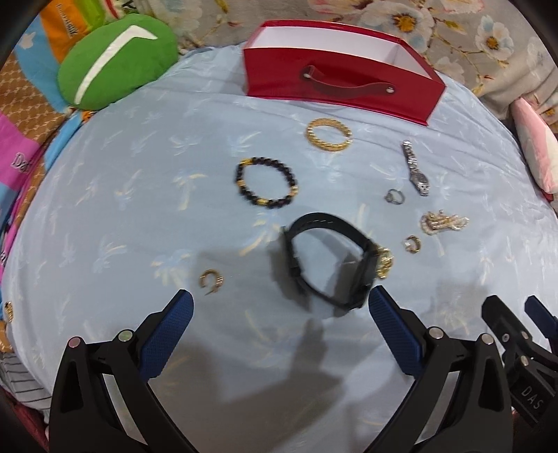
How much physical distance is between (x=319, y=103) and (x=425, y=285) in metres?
0.29

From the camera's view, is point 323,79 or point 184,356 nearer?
point 184,356

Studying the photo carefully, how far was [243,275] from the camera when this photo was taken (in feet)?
0.55

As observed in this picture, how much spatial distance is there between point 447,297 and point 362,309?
0.315 feet

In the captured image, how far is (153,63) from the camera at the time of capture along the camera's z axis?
375 millimetres

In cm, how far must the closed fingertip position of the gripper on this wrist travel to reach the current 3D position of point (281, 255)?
4.6

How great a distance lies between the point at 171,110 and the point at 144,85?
0.26m

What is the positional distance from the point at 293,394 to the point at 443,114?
0.56 meters

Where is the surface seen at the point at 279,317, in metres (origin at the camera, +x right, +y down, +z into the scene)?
(0.000, 0.069, 0.151)

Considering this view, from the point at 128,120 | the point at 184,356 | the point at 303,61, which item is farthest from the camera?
the point at 128,120

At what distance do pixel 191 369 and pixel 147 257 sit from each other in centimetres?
10.7

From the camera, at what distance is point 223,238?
182 mm

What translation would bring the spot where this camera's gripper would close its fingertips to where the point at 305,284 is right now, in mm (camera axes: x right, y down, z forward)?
(19, 7, 18)

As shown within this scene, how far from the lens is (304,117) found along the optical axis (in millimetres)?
266

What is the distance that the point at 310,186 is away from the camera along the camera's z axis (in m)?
0.21

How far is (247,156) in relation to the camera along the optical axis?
23.0cm

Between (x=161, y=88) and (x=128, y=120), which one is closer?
(x=128, y=120)

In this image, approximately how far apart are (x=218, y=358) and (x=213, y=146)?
22.6 cm

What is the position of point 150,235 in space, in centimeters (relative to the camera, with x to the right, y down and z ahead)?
(-12.5, 0.9, 18.2)

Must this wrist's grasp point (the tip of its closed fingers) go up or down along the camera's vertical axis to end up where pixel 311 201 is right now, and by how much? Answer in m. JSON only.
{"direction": "up", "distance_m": 0.058}

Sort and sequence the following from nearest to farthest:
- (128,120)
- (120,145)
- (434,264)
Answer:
(434,264)
(120,145)
(128,120)

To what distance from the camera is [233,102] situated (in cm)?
28.4

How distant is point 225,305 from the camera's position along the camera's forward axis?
6.08 inches

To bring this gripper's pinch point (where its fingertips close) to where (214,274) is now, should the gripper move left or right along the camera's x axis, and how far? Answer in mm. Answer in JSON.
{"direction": "left", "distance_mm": 52}

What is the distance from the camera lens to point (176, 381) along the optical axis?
0.12m

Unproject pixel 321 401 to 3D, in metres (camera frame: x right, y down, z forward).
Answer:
(0.032, 0.130, 0.117)
